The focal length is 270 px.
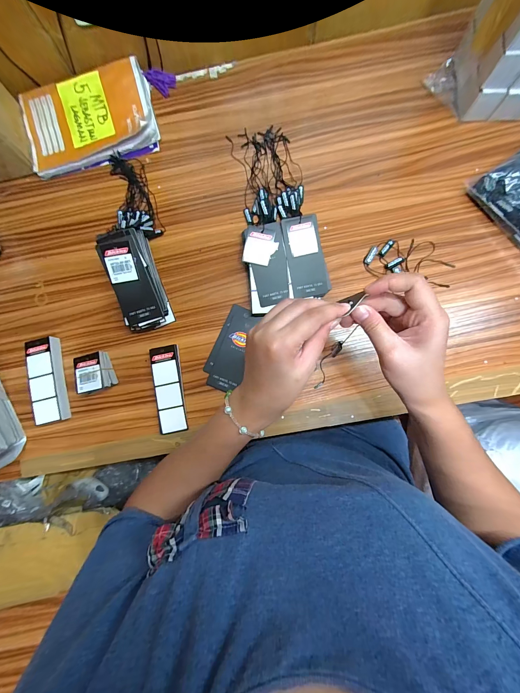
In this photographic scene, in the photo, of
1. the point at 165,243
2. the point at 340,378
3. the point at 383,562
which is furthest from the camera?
the point at 165,243

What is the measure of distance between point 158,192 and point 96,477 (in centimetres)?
50.8

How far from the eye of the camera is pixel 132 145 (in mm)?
437

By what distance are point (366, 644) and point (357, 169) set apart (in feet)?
1.731

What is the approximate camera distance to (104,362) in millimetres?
379

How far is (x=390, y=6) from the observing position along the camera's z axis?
1.491 feet

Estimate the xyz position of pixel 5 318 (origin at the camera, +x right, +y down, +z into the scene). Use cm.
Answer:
(-38.6, -4.3, 41.0)

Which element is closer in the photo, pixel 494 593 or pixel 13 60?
pixel 494 593

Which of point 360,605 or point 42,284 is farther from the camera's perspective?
point 42,284

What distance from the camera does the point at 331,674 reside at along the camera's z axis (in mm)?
134

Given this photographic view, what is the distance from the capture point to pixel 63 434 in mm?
382

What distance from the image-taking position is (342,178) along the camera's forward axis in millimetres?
427

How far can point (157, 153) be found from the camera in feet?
1.467

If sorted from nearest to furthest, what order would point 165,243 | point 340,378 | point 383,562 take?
point 383,562 < point 340,378 < point 165,243

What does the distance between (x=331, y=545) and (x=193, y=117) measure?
611mm

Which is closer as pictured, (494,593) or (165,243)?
(494,593)

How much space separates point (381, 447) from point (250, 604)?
364 mm

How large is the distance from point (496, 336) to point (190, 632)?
1.538 feet

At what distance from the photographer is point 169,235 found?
1.392 feet

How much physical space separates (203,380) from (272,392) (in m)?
0.182

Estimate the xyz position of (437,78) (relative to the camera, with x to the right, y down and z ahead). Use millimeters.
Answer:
(276, -418, 428)

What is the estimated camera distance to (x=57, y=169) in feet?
1.443

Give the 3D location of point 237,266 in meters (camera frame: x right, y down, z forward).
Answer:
(-0.034, -0.120, 0.410)
